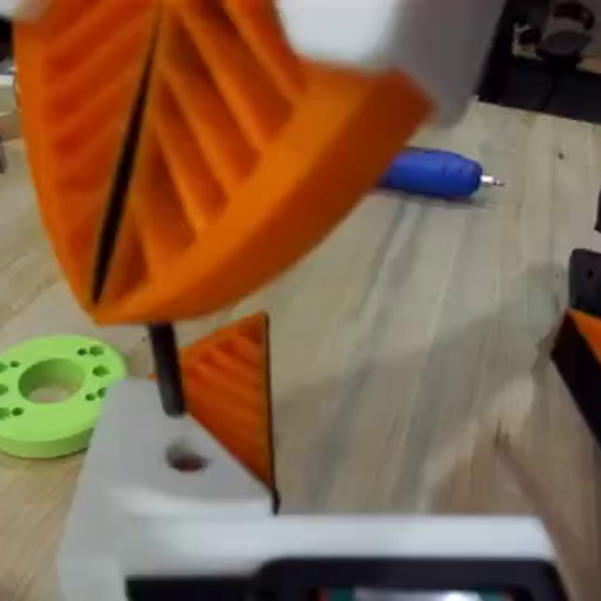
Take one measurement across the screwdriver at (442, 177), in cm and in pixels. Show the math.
Real size ~ 4.4 cm
Edge pixels: (439, 197), (446, 153)
Apparent size = sqrt((446 - 439)**2 + (197 - 153)**2) = 45 px
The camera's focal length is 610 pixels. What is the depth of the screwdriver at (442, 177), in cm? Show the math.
Depth = focal length * real size / apparent size = 610 * 4.4 / 45 = 59.6 cm
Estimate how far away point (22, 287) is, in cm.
46.0
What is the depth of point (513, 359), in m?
0.438
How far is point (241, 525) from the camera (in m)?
0.110
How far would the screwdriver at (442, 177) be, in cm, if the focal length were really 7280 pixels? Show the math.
Depth = focal length * real size / apparent size = 7280 * 4.4 / 45 = 711.8 cm
